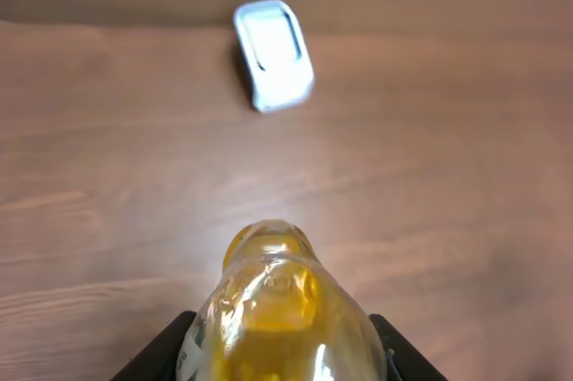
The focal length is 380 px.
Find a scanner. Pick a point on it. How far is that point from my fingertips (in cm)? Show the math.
Where the fingertips would meet: at (277, 332), depth ≈ 9.5 cm
Scanner: at (274, 56), depth ≈ 52.8 cm
Ahead = object depth − fingertip depth = 52.8 − 9.5 = 43.3 cm
Right of the fingertips ≈ -0.8 cm
Down from the fingertips ≈ -23.4 cm
Total distance = √(ahead² + right² + down²) = √(43.3² + (-0.8)² + (-23.4)²) = 49.2 cm
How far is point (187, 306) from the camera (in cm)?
48.3
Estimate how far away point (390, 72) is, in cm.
66.7
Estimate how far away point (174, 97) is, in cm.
55.4
